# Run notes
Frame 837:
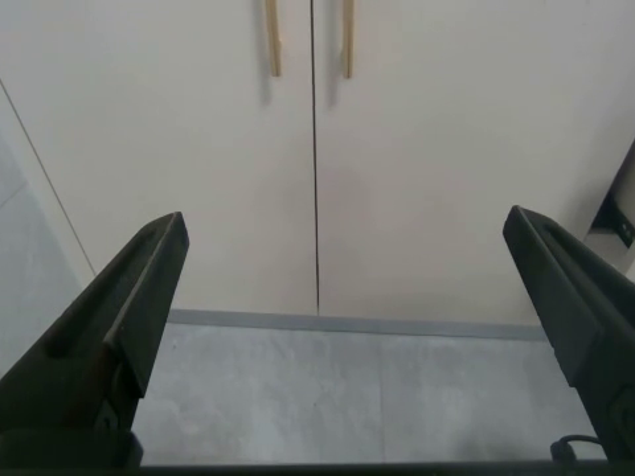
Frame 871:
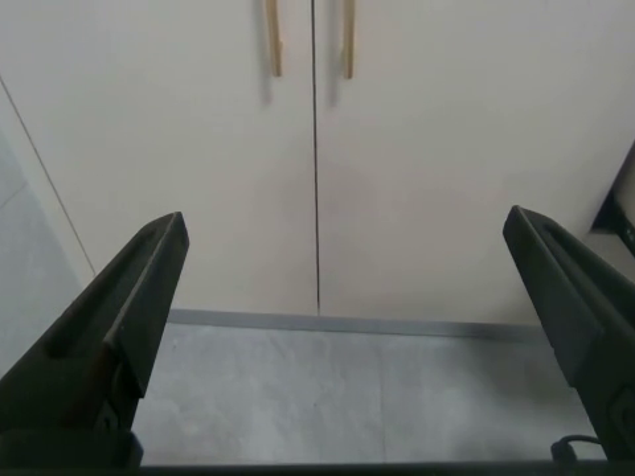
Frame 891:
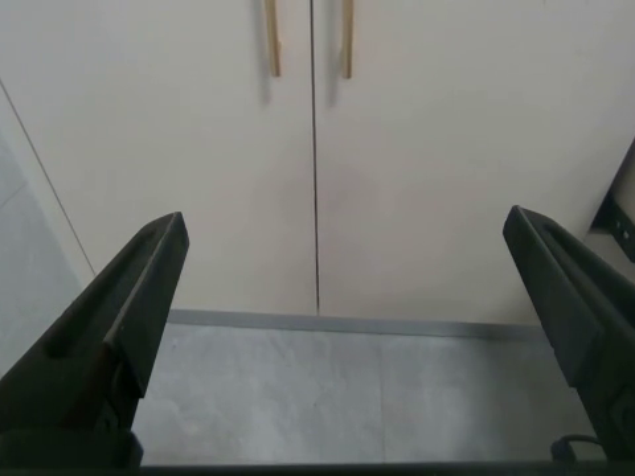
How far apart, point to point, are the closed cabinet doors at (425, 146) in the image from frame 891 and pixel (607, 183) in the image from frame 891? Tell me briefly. My estimate is 0.252 meters.
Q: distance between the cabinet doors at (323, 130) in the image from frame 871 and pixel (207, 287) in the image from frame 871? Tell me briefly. Roughly 0.362 meters.
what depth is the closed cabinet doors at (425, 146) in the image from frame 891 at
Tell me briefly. The depth is 0.554 meters.
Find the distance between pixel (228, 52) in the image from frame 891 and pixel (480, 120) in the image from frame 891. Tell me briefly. ~0.311 meters
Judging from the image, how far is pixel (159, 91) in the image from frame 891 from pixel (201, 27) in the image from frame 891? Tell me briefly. About 0.100 meters apart.
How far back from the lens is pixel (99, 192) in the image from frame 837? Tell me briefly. It's 0.631 meters away.
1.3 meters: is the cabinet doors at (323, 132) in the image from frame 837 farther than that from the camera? No.
